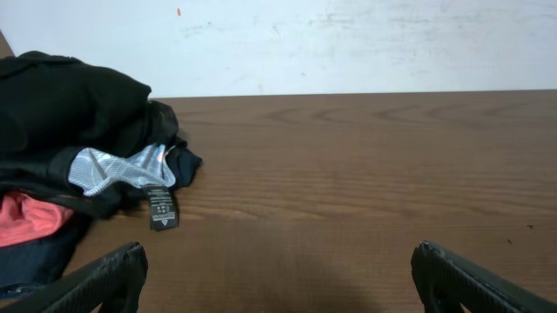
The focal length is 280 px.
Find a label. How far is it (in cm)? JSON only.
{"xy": [163, 214], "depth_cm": 30.1}
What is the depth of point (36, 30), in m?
0.546
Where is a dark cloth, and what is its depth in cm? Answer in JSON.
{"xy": [33, 260], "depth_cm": 25.0}
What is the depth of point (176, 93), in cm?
61.0
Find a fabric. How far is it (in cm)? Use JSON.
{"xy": [99, 169], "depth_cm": 27.9}
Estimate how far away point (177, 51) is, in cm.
56.2
